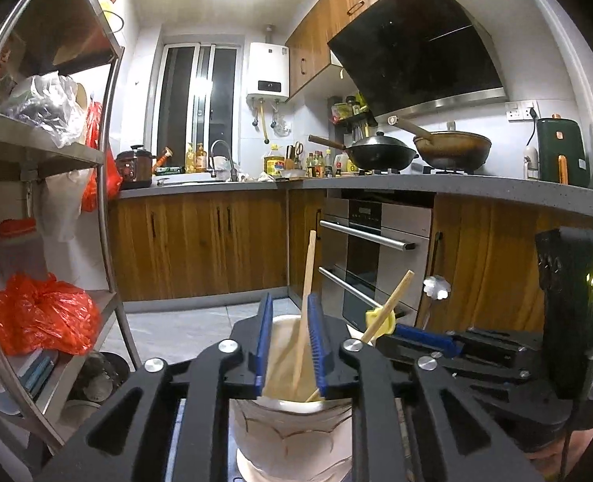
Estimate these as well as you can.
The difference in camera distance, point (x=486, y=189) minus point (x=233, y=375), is 0.29 meters.
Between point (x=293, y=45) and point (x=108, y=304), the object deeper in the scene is point (x=293, y=45).
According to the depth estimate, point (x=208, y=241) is 1.37 meters from the camera.
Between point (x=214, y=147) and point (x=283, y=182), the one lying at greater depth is point (x=214, y=147).
